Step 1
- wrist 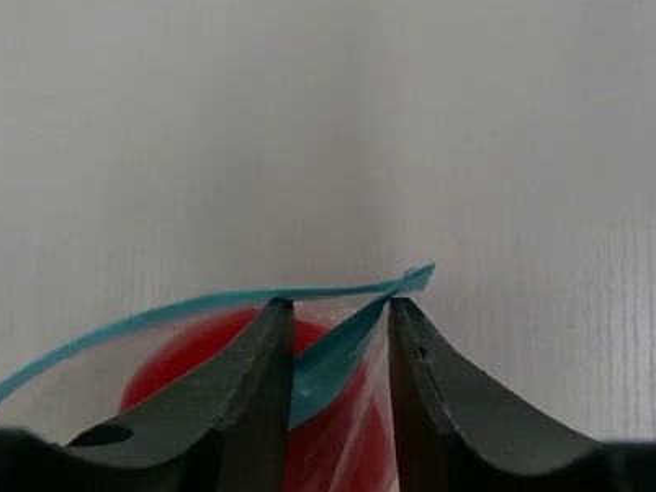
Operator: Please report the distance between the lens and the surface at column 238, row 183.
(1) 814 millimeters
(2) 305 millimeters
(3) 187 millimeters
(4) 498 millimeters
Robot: 2
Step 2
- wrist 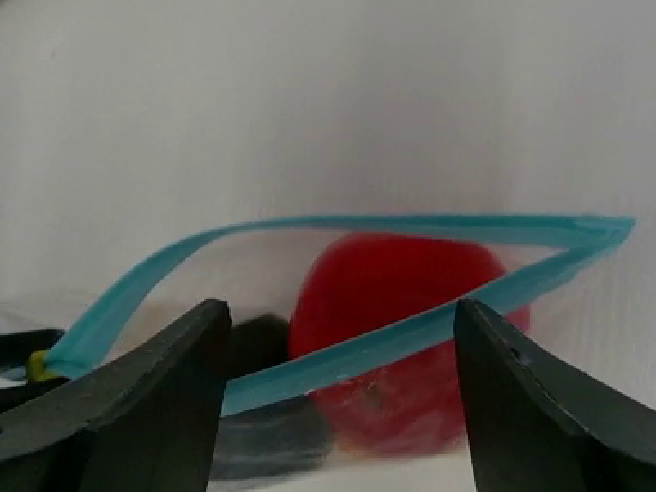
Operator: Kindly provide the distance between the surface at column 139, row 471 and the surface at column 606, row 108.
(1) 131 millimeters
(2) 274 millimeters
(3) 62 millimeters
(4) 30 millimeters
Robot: 2
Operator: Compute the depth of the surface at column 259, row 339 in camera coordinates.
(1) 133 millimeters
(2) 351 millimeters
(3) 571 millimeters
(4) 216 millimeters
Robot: 2
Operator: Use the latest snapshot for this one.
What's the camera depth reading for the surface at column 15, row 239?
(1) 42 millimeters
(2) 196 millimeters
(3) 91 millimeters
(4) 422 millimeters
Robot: 4
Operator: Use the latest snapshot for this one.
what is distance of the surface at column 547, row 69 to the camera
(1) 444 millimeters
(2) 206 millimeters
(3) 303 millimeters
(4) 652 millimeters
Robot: 3
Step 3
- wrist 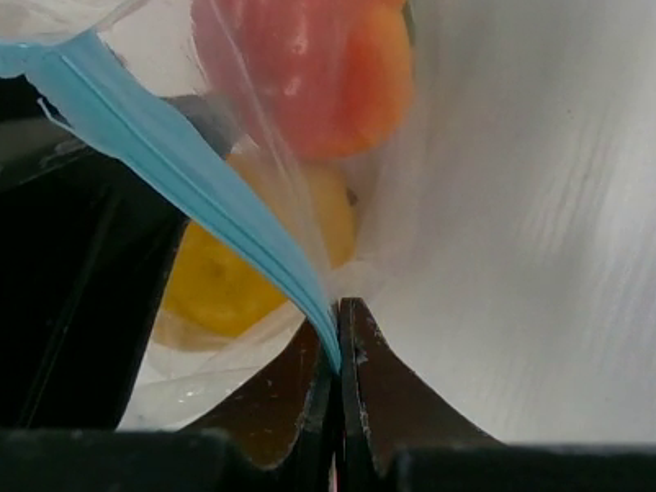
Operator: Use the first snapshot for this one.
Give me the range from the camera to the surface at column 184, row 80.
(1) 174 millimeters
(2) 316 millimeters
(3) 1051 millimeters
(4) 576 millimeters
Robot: 2
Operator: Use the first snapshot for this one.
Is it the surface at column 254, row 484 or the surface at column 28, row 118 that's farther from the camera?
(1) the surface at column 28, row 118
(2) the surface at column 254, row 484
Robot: 1
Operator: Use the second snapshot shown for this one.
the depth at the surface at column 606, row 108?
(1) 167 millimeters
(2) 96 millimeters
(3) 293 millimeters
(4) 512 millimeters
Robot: 3
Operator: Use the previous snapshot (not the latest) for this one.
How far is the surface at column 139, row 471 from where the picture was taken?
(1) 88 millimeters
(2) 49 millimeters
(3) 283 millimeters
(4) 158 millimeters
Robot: 1
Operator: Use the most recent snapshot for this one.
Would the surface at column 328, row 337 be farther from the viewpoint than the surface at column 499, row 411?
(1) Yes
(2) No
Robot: 2
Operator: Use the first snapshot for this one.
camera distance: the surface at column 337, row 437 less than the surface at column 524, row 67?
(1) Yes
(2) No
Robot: 1
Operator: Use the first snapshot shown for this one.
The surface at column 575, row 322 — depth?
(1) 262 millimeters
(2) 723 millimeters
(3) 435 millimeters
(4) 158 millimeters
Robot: 1
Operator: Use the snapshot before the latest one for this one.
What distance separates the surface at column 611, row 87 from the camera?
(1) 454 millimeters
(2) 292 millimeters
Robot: 2
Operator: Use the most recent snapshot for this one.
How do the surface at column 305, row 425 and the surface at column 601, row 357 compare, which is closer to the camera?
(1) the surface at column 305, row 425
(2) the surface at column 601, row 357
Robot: 1
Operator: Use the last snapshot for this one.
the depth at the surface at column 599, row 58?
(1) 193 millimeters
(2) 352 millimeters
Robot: 1
